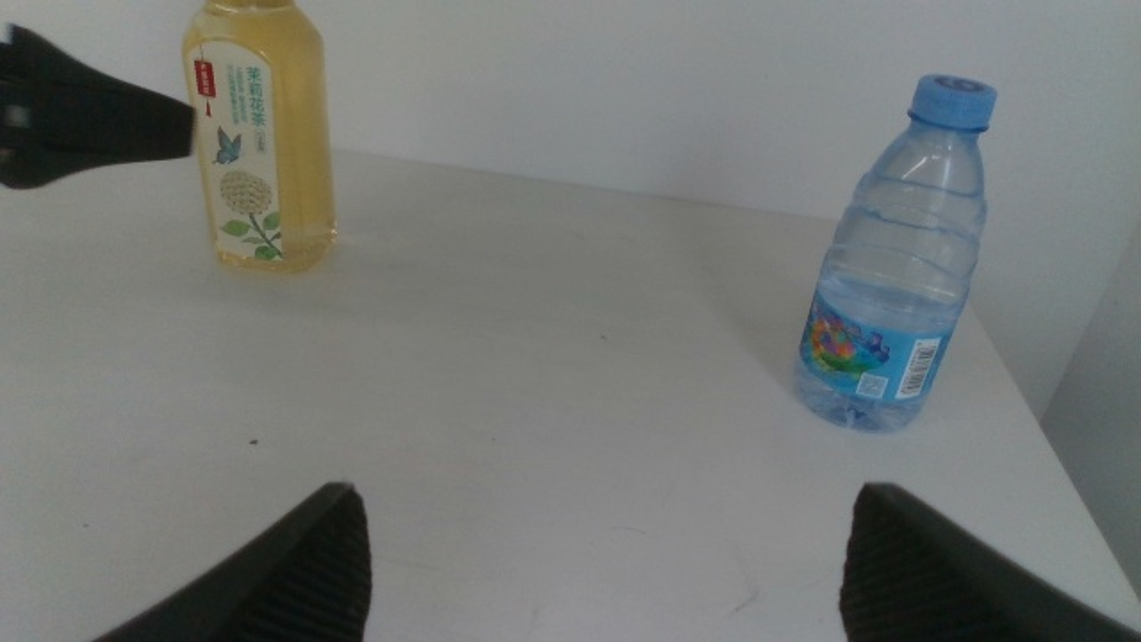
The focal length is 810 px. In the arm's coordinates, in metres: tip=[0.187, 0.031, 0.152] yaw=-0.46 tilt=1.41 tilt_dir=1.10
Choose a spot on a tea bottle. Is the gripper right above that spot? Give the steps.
Tea bottle: at (262, 132)
Spot straight below the gripper: below the picture
Offset right in the picture ≈ -0.162 m
Offset up in the picture ≈ 0.322 m
Picture right, in the arm's axes = (cos(yaw), sin(yaw)) = (cos(-0.46), sin(-0.46)) = (0.896, -0.444)
Picture up, in the arm's axes = (-sin(yaw), cos(yaw)) = (0.444, 0.896)
Move = offset right × picture right + offset up × picture up = -0.162 × (0.896, -0.444) + 0.322 × (0.444, 0.896) = (-0.002, 0.360) m
Target = tip + move = (0.187, 0.031) + (-0.002, 0.360) = (0.185, 0.391) m
Length of the move = √((-0.002)² + 0.360²) = 0.360 m
Lined up (within 0.02 m)? 0.360 ≥ 0.02, so no
